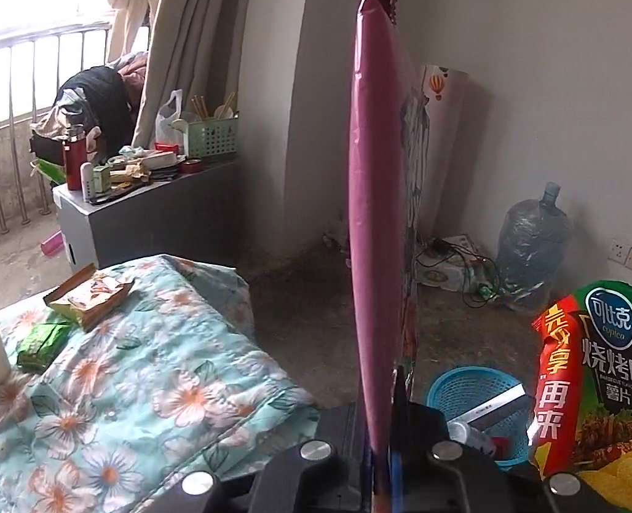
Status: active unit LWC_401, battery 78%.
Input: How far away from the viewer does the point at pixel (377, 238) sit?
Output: 7.6 cm
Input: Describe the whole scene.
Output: A pink packet stands upright in the middle of the view, above black gripper parts with round silver screws. On the left, snack packets lie on a flower-patterned cloth, with a cluttered grey cabinet and curtains behind. On the right are a blue basket, a bright chip bag and a large clear water jug near a pale wall.
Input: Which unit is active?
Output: The active unit is LWC_401.
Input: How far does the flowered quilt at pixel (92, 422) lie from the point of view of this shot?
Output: 27.3 cm
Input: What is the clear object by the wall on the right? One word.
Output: Jug
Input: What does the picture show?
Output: A lived-in room with a flower-patterned cloth, snack packets, a cluttered grey cabinet and a large clear water jug, seen past a pink packet held up close to the camera.
